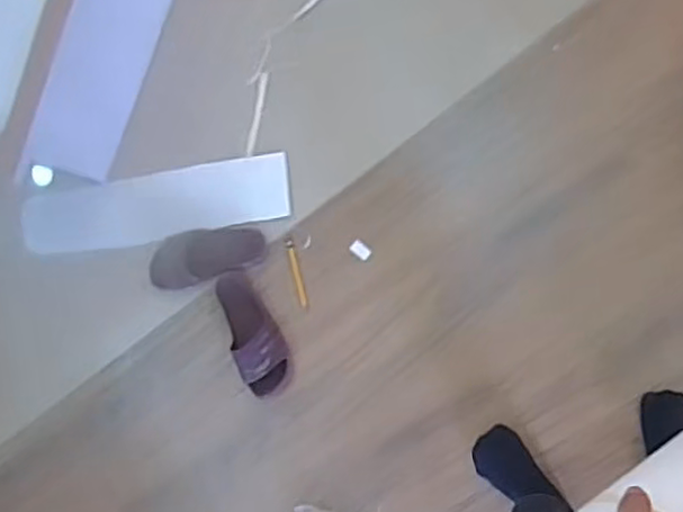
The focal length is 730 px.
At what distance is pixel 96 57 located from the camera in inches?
52.30

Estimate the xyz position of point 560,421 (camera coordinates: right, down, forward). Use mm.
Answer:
(377, 286, 1205)

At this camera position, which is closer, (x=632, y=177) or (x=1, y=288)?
(x=632, y=177)

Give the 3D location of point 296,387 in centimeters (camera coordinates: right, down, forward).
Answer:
(-8.5, 25.2, 134.3)

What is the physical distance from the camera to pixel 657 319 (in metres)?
1.178

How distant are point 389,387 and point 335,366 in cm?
10.9

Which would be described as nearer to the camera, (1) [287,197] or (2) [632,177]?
(2) [632,177]

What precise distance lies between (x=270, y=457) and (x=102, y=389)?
0.370 metres

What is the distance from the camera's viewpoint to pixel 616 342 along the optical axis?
1.196 meters

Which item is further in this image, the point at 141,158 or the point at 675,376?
the point at 141,158

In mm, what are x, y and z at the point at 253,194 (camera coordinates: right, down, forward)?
(-162, -104, 1397)

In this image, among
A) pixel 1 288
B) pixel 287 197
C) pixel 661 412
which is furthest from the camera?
pixel 1 288

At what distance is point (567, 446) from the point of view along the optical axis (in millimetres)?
1194

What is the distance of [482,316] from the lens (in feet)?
4.156

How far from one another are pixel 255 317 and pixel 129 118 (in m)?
0.453

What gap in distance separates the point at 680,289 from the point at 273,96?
0.776 meters

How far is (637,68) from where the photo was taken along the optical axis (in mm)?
1227

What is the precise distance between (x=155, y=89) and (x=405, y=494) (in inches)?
35.31

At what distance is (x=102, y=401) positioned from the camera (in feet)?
4.692

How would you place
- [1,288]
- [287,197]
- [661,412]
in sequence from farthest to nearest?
[1,288] → [287,197] → [661,412]

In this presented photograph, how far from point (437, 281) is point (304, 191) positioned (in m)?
0.293

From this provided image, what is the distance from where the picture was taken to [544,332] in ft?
4.054

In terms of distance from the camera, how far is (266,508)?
4.372 feet
